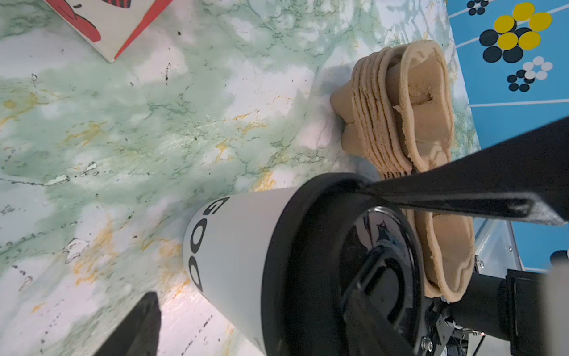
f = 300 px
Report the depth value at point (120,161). Estimated at 17.1 cm.
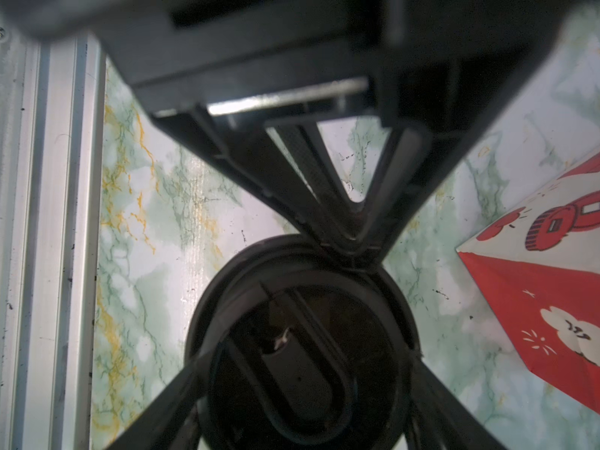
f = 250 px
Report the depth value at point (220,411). Estimated at 8.2 cm.
